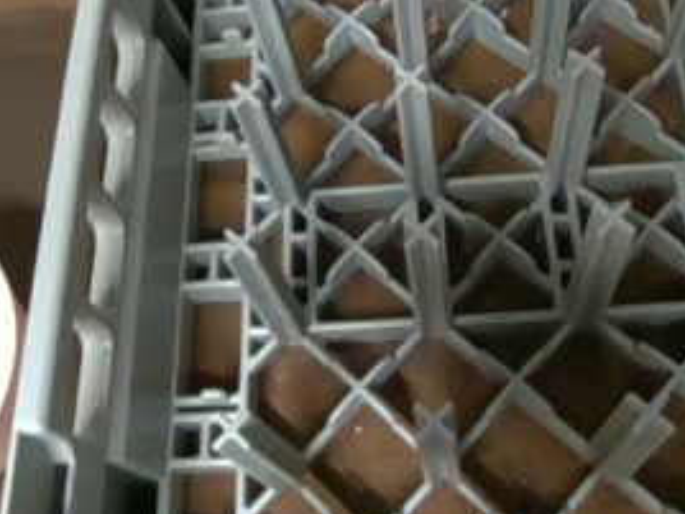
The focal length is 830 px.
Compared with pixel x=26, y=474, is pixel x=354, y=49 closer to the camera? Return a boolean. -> false
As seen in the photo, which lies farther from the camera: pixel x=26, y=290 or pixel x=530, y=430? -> pixel x=26, y=290
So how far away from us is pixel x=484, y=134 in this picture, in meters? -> 0.335 m
